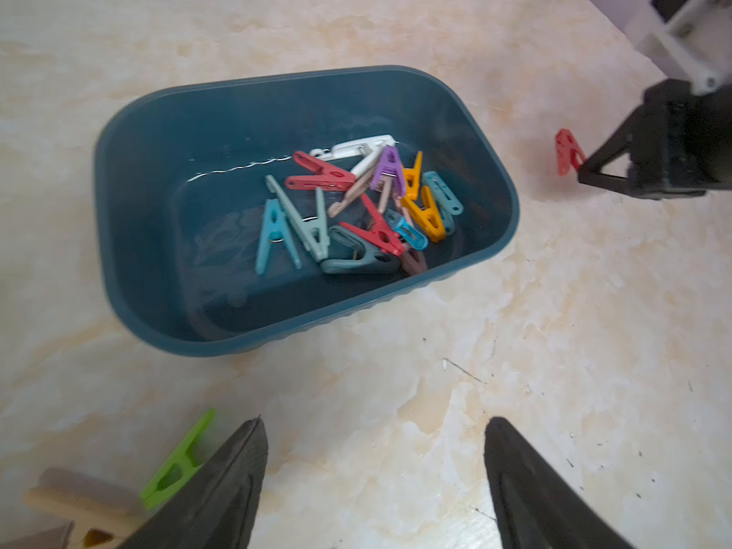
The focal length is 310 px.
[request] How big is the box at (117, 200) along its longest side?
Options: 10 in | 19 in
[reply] 10 in
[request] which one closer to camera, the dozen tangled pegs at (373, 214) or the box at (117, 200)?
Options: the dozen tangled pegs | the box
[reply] the box
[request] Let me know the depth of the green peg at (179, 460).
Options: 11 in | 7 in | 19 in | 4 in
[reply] 7 in
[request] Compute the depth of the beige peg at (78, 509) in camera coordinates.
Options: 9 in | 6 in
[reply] 6 in
